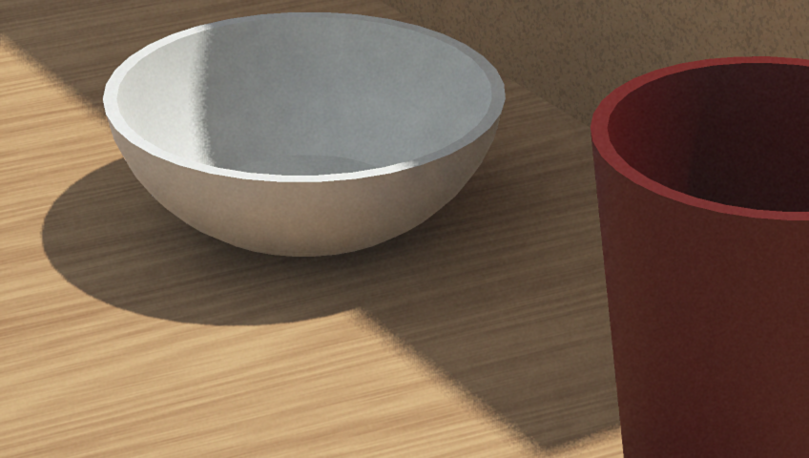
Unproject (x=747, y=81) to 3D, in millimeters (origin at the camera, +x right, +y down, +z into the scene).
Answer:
(64, -28, 505)

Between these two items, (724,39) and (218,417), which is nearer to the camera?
(218,417)

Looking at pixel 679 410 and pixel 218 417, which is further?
pixel 218 417

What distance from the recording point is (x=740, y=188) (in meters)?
0.51

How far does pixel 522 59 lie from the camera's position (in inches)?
26.71

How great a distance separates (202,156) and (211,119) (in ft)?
0.04

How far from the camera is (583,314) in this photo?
57.9cm

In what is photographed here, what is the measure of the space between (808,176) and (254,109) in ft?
0.57

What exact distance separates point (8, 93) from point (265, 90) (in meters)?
0.07

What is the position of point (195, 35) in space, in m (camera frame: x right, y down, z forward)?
(-0.049, -0.045, 0.633)

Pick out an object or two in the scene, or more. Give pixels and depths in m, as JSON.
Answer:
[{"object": "bowl", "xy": [304, 125], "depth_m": 0.641}]

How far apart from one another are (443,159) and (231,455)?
87 mm

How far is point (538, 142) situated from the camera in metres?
0.65

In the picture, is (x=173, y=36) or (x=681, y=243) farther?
(x=173, y=36)

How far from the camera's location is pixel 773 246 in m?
0.45

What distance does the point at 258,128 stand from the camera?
0.64 m

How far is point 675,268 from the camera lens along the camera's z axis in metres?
0.46

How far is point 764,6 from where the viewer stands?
591 millimetres
